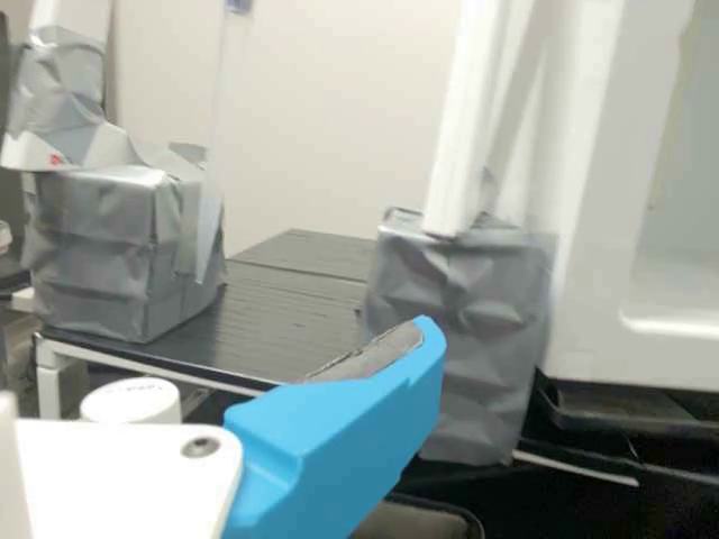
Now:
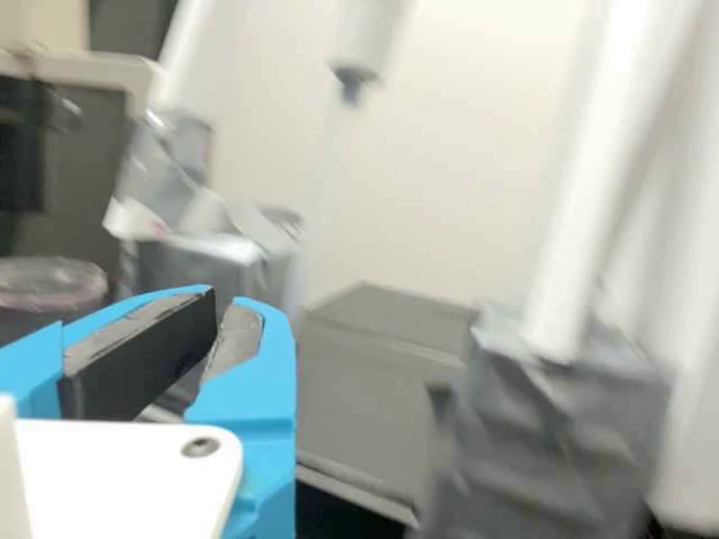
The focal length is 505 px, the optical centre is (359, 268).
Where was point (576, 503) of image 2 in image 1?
[477, 367]
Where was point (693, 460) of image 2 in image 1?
[574, 319]
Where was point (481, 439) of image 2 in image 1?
[390, 321]
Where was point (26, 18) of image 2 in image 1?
out of view
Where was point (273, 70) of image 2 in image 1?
[174, 13]
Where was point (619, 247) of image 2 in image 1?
[511, 150]
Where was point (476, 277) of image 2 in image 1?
hidden
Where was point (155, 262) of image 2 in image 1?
[56, 197]
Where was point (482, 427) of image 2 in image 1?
[390, 309]
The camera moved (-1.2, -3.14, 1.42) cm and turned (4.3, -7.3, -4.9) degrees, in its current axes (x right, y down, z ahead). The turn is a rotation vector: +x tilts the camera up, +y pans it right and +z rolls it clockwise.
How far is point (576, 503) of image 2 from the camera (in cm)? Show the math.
Same point in image 1: (477, 367)
Lens distortion: small
Without the rotation = (477, 367) rotated by (-4.3, 7.3, 4.9) degrees = (539, 425)
Disparity in y = 425 − 503 = -78 px
Pixels from centre = 425 − 268 = 157 px
Depth = (focal length × move down − pixels from centre × move ahead) / disparity = (505 × (-3.14) − 157 × 1.42) / (-78) = (-1585.7 − 222.94) / (-78) = -1808.64 / (-78) = 23.2 cm
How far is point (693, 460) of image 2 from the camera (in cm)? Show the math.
Same point in image 1: (574, 319)
Lens distortion: small
Without the rotation = (574, 319) rotated by (-4.3, 7.3, 4.9) degrees = (651, 385)
Disparity in y = 385 − 460 = -75 px
Pixels from centre = 385 − 268 = 117 px
Depth = (focal length × move down − pixels from centre × move ahead) / disparity = (505 × (-3.14) − 117 × 1.42) / (-75) = (-1585.7 − 166.14) / (-75) = -1751.84 / (-75) = 23.4 cm
